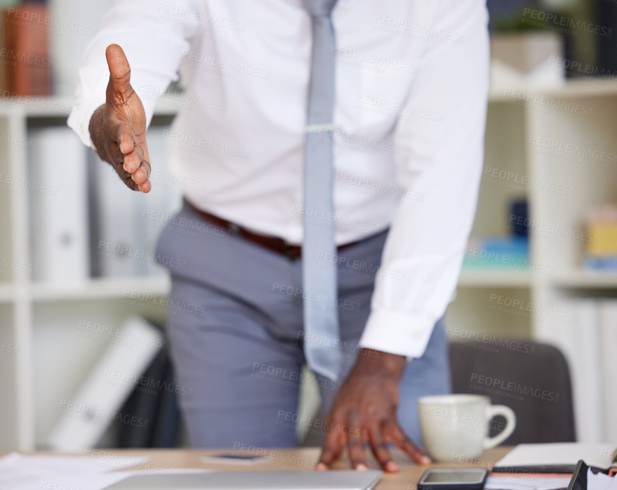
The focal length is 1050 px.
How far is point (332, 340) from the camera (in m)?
1.48
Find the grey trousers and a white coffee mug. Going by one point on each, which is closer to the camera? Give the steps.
Grey trousers: pixel (264, 336), depth ≈ 151.8 cm
White coffee mug: pixel (461, 425), depth ≈ 126.0 cm
Depths: 126.0 < 151.8
Closer: white coffee mug
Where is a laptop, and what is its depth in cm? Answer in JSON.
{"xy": [255, 480], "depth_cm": 116.6}
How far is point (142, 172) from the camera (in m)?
1.13
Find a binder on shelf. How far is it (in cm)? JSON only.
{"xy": [58, 206], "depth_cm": 227.5}
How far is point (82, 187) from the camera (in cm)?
228.1
